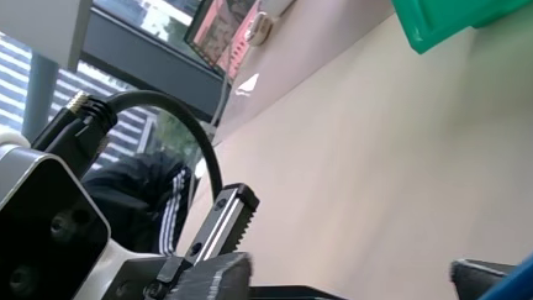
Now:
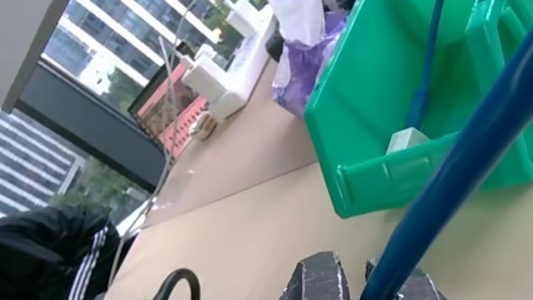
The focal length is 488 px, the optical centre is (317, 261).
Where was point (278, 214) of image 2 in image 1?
[346, 89]
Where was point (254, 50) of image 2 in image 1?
out of view
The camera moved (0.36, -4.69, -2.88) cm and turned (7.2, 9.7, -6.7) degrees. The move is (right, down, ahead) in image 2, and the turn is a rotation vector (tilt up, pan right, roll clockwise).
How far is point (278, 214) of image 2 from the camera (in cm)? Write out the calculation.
Match in image 1: (346, 89)
Lens distortion: small
Corrected for the turn = (346, 89) rotated by (-7.2, -9.7, 6.7) degrees = (279, 155)
Shift in y = 155 − 214 = -59 px
Pixels from centre = 155 − 261 = -106 px
Depth = (focal length × move down − pixels from centre × move ahead) / shift = (488 × (-4.69) − (-106) × (-2.88)) / (-59) = (-2288.72 − 305.28) / (-59) = -2594 / (-59) = 44.0 cm
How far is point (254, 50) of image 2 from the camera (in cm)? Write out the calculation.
Match in image 1: out of view, so can't triangulate
Estimated depth ≈ 69.0 cm
